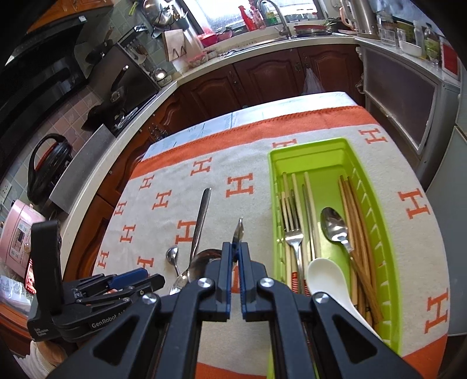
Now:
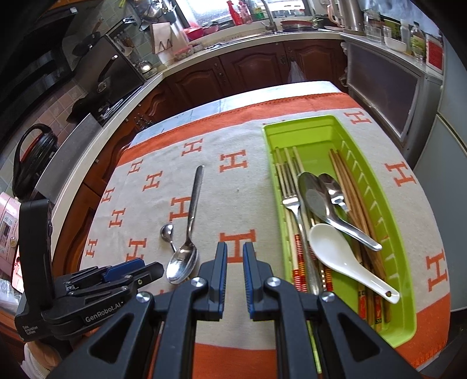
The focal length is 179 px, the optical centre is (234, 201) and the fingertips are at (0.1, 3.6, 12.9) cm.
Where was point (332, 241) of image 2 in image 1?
[329, 277]
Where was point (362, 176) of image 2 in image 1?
[370, 212]
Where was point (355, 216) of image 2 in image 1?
[357, 255]
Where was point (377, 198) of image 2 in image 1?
[382, 239]
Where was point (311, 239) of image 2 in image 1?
[308, 275]
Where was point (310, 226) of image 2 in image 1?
[309, 262]
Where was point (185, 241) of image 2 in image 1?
[187, 267]
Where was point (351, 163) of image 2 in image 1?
[361, 194]
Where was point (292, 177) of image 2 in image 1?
[296, 209]
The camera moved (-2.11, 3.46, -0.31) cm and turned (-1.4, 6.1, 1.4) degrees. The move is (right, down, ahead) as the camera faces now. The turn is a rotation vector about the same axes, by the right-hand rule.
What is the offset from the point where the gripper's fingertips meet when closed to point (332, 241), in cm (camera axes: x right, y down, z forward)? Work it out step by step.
Same point in image 1: (329, 277)
Lens distortion: too large to triangulate
Estimated depth ≈ 16.4 cm
Right of the camera ≈ 10.2 cm
Down from the camera ≈ 4.2 cm
From the fingertips = (right, down, depth) - fingertips = (10.2, 4.2, 16.4) - (0.1, 3.6, 12.9) = (10.1, 0.6, 3.5) cm
Between the fingers? no
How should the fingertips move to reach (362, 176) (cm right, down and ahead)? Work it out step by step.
Same point in image 1: (370, 212)
Lens distortion: too large to triangulate
Estimated depth ≈ 17.5 cm
Right of the camera ≈ 15.4 cm
Down from the camera ≈ -3.0 cm
From the fingertips = (right, down, depth) - fingertips = (15.4, -3.0, 17.5) - (0.1, 3.6, 12.9) = (15.3, -6.6, 4.6) cm
Between the fingers? no
